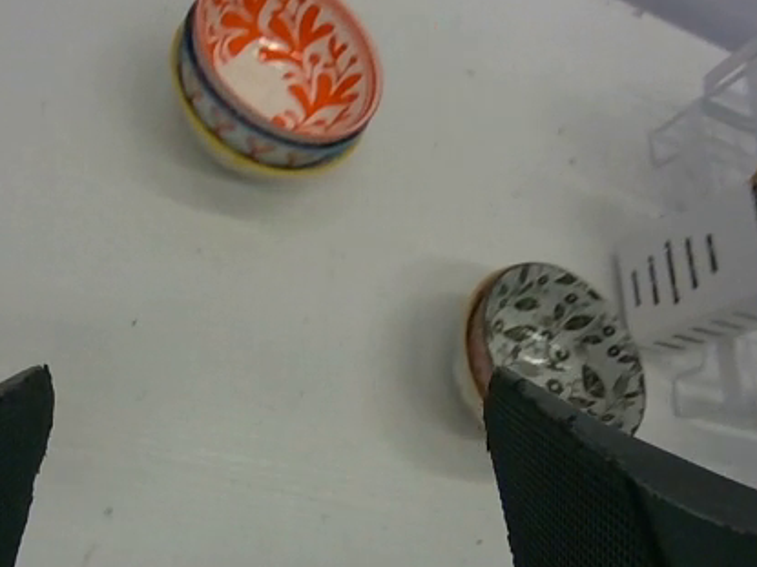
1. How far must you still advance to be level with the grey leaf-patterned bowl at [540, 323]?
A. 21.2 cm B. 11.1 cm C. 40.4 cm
A
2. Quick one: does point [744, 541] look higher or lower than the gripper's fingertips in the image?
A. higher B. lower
B
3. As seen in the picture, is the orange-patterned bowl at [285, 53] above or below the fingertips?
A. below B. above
B
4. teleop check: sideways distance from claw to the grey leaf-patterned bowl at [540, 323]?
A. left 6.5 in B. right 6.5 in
B
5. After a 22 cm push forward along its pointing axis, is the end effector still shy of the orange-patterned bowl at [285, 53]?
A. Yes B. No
A
